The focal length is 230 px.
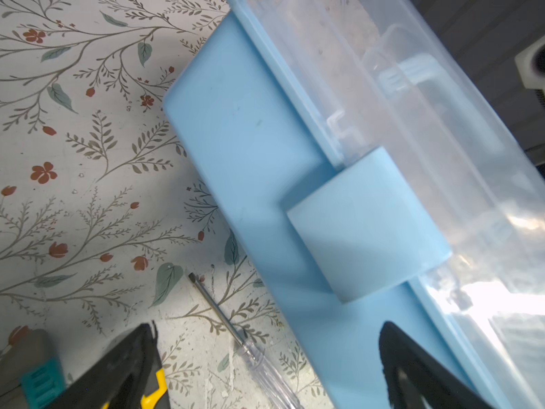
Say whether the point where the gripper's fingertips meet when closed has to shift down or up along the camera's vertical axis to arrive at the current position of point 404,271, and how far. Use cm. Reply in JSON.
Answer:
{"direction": "up", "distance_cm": 2.6}

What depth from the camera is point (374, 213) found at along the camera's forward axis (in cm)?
9.2

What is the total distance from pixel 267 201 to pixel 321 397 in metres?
0.196

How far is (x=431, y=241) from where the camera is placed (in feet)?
0.280

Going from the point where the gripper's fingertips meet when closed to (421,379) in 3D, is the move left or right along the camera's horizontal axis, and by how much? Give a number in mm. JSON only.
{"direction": "right", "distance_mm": 49}

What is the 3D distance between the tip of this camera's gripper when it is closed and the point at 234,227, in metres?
0.052

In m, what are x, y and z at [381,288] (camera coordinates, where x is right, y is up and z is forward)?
(0.045, -0.033, 0.097)

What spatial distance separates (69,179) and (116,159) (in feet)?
0.124

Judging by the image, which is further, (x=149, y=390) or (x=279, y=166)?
(x=149, y=390)

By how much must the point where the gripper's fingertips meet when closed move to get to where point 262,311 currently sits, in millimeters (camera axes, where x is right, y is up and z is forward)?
(-6, -42, 119)

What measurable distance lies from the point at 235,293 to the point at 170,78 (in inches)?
8.90

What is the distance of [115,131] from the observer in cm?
21.1

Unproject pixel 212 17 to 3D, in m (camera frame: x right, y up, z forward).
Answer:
(-0.083, 0.237, 0.309)

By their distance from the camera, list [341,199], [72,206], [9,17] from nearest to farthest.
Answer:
[341,199] → [72,206] → [9,17]

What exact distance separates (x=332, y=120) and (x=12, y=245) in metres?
0.227

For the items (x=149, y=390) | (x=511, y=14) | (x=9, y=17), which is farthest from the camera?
(x=511, y=14)

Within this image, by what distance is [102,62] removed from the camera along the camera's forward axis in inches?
8.95

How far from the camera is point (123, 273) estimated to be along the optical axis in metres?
0.179

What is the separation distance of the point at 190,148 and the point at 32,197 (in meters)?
0.150

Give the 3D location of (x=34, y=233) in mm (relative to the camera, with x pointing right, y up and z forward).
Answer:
(-176, -20, 165)

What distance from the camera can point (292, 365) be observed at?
0.209 metres

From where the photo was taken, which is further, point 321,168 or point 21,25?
point 21,25

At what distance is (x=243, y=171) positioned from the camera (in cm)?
11.4

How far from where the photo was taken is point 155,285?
18.5cm

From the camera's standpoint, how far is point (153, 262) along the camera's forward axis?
7.48 inches

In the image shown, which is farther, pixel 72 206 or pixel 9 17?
pixel 9 17
